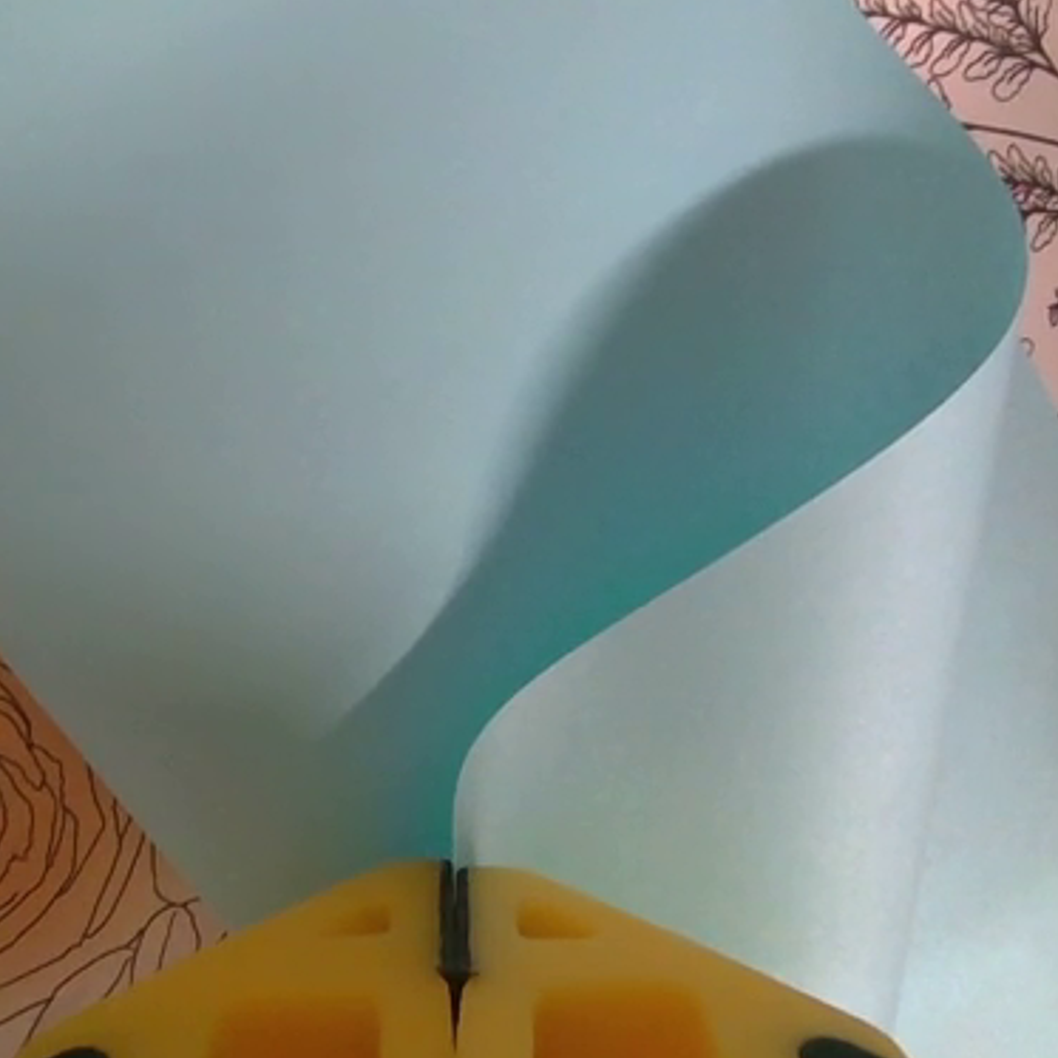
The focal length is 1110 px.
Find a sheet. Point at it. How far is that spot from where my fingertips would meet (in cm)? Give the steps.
Where the fingertips would meet: at (453, 922), depth ≈ 9.4 cm
Sheet: at (367, 347), depth ≈ 9.6 cm
Forward = object depth - fingertip depth = 9.6 - 9.4 = 0.2 cm
Right of the fingertips ≈ -0.7 cm
Down from the fingertips ≈ -4.9 cm
Total distance = √(forward² + right² + down²) = √(0.2² + (-0.7)² + (-4.9)²) = 5.0 cm
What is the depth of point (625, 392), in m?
0.10
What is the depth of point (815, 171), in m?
0.11
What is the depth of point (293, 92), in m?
0.09
